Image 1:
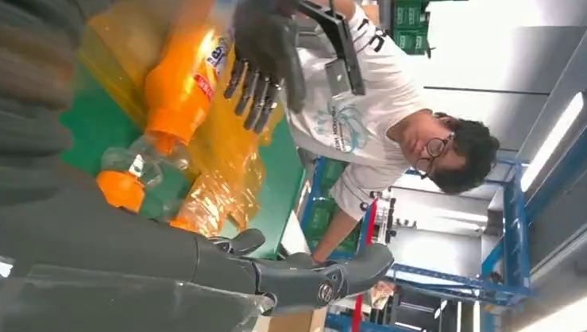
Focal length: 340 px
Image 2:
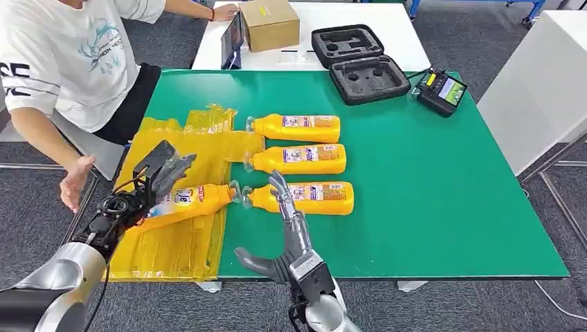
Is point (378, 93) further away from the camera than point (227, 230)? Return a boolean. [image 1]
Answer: true
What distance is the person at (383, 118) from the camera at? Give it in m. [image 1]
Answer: 0.972
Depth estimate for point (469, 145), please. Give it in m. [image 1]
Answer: 0.805
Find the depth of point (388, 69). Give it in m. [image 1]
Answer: 0.899
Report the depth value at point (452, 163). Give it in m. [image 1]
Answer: 0.829
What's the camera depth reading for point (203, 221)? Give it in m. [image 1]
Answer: 0.592
